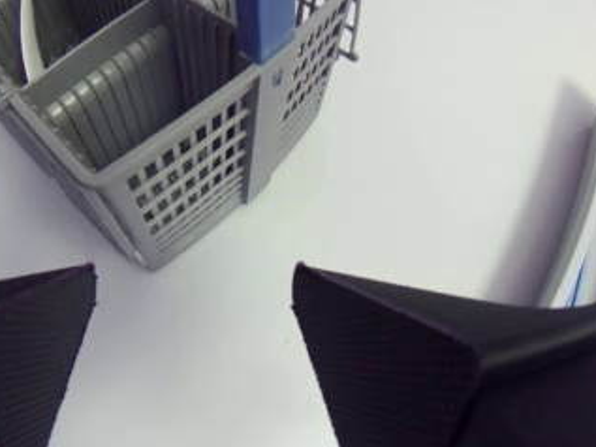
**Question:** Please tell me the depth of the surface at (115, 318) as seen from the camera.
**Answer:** About 20.6 cm

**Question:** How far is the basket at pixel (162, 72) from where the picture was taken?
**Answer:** About 17.0 cm

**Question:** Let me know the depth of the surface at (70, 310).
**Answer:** About 8.8 cm

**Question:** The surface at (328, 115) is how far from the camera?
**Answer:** About 27.1 cm

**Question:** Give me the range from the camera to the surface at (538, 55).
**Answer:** About 33.3 cm

